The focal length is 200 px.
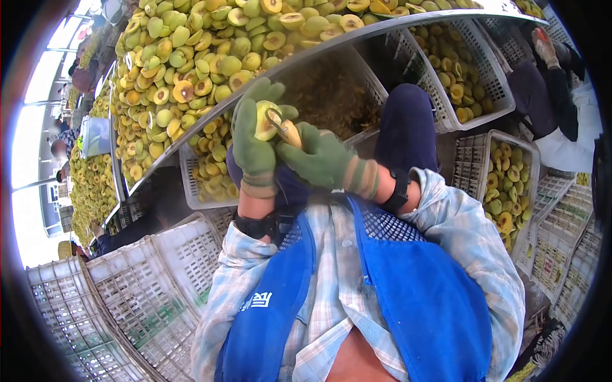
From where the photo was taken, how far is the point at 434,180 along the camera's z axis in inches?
9.83

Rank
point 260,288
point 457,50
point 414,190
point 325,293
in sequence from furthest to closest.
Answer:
point 457,50
point 414,190
point 260,288
point 325,293

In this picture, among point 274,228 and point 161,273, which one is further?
point 161,273

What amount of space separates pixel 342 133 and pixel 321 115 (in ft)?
0.345

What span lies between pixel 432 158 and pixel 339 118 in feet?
1.364

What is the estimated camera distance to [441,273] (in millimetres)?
146

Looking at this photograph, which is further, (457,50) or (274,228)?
(457,50)

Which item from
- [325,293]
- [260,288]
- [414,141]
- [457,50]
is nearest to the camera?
[325,293]

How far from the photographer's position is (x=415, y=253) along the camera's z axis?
181 mm

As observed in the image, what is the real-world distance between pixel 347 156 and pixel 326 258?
128mm

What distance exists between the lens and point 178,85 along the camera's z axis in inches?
15.58

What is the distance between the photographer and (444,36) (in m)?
0.469

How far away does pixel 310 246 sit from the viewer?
225 mm

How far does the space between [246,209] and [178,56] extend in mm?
483

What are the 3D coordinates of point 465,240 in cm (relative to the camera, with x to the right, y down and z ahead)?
(18.2, 6.7, 16.6)

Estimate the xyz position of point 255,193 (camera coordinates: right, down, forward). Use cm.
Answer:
(-7.8, 1.5, 27.9)

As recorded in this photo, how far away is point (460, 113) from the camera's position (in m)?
0.508

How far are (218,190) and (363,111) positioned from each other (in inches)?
24.55

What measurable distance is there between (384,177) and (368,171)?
0.026m

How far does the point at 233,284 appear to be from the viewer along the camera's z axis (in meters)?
0.222

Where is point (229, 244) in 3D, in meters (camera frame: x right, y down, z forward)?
(-0.131, 0.100, 0.292)

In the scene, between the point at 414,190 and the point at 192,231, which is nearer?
the point at 414,190

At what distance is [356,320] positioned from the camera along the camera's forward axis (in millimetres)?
125
